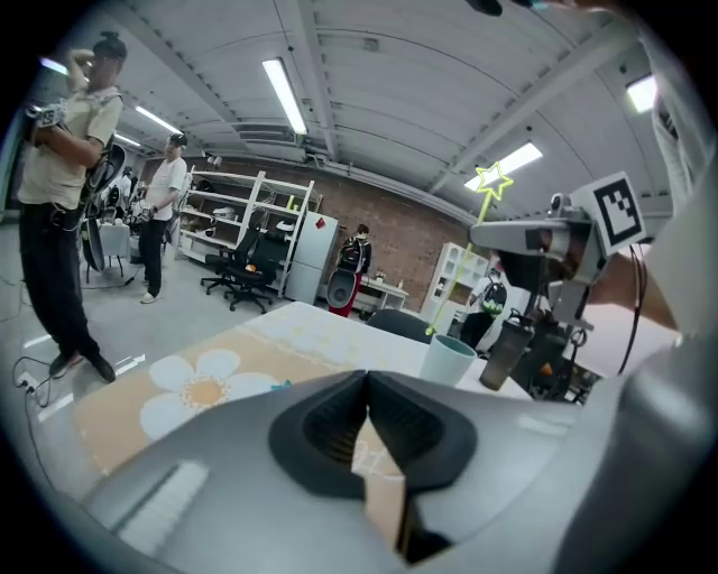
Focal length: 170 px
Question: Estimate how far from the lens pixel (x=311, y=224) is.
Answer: I'd say 2.50 m.

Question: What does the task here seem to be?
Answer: Handling tabletop items with grippers

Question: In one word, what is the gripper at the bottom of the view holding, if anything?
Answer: Nothing

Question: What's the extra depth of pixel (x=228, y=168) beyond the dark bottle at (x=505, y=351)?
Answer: Looks like 2.40 m.

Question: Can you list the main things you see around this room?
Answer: There is a table with a flower-patterned mat, a cup, a dark bottle, a star-topped stick, several people, office chairs, shelves and a fridge.

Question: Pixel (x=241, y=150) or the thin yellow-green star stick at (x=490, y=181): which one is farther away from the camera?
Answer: The more distant is pixel (x=241, y=150).

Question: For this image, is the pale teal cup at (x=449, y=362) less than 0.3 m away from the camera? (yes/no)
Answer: Yes

